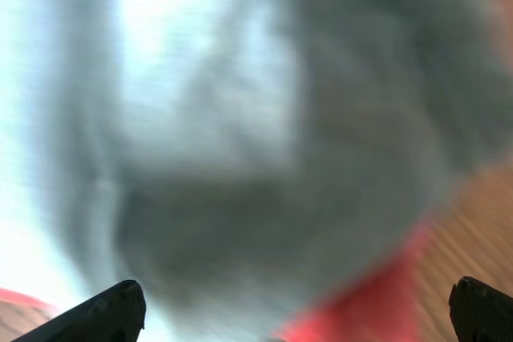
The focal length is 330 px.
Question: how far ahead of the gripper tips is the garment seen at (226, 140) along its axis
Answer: The garment seen at (226, 140) is 16.3 cm ahead.

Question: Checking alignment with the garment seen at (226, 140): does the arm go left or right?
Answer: For the garment seen at (226, 140), it's left.

